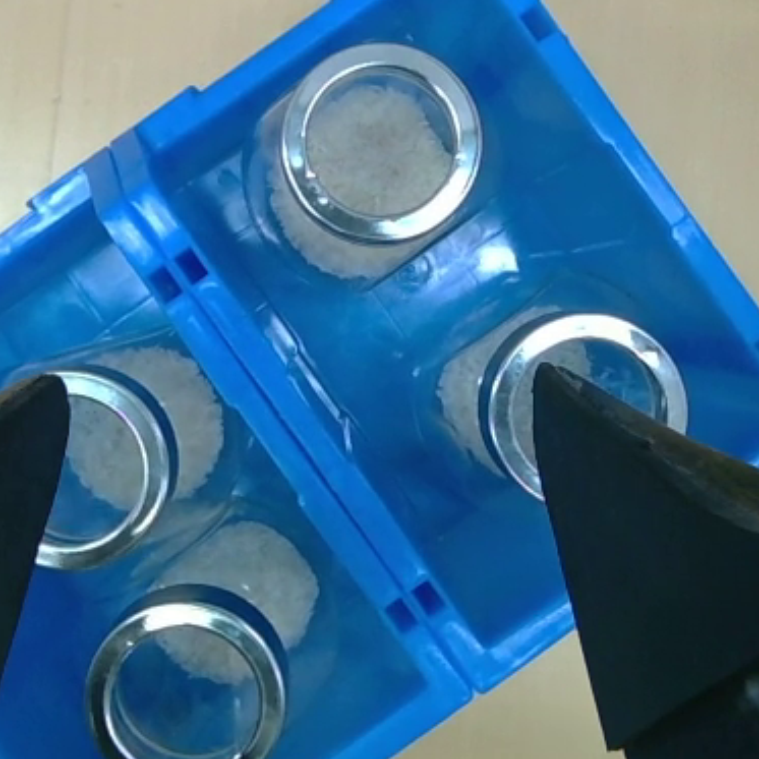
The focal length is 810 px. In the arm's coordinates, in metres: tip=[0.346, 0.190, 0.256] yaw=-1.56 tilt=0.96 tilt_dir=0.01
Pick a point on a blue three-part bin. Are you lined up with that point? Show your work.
Blue three-part bin: pixel (355, 332)
Going straight down, the gripper lands at: (315, 369)
Error right in the picture ≈ 0.019 m
Error up in the picture ≈ 0.017 m
Picture right, in the arm's axes = (cos(yaw), sin(yaw)) = (cos(-1.56), sin(-1.56)) = (0.011, -1.000)
Picture up, in the arm's axes = (-sin(yaw), cos(yaw)) = (1.000, 0.011)
Move = error right × picture right + error up × picture up = 0.019 × (0.011, -1.000) + 0.017 × (1.000, 0.011) = (0.017, -0.019) m
Goal = tip + move = (0.346, 0.190) + (0.017, -0.019) = (0.363, 0.171) m
Distance to move = √(0.017² + (-0.019)²) = 0.025 m
Lined up (within 0.02 m)? 0.025 ≥ 0.02, so no
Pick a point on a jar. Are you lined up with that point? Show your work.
Jar: pixel (365, 159)
Going straight down, the gripper lands at: (315, 369)
Error right in the picture ≈ 0.020 m
Error up in the picture ≈ 0.072 m
Picture right, in the arm's axes = (cos(yaw), sin(yaw)) = (cos(-1.56), sin(-1.56)) = (0.011, -1.000)
Picture up, in the arm's axes = (-sin(yaw), cos(yaw)) = (1.000, 0.011)
Move = error right × picture right + error up × picture up = 0.020 × (0.011, -1.000) + 0.072 × (1.000, 0.011) = (0.072, -0.019) m
Goal = tip + move = (0.346, 0.190) + (0.072, -0.019) = (0.418, 0.171) m
Distance to move = √(0.072² + (-0.019)²) = 0.074 m
Lined up (within 0.02 m)? 0.074 ≥ 0.02, so no
